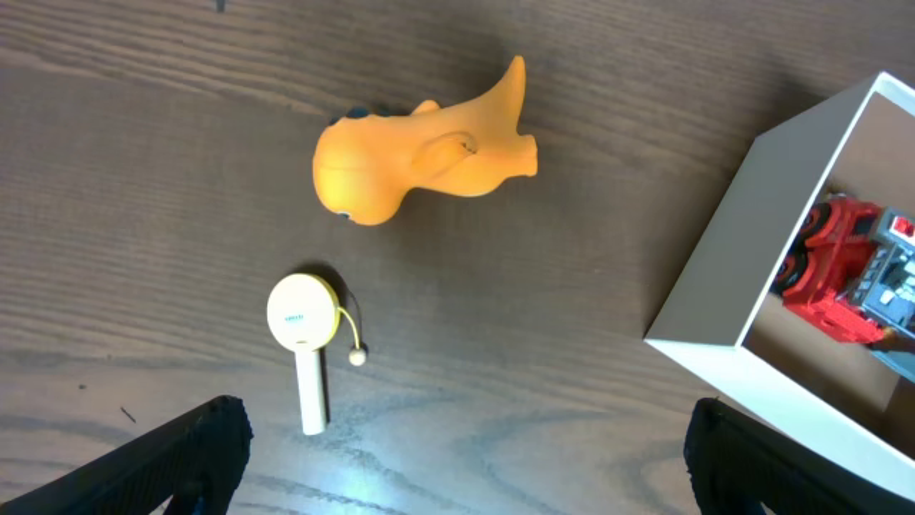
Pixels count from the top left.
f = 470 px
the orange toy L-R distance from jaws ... Left: 0.5 centimetres.
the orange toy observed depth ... 25.9 centimetres.
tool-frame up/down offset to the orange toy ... Up: 1.3 centimetres.
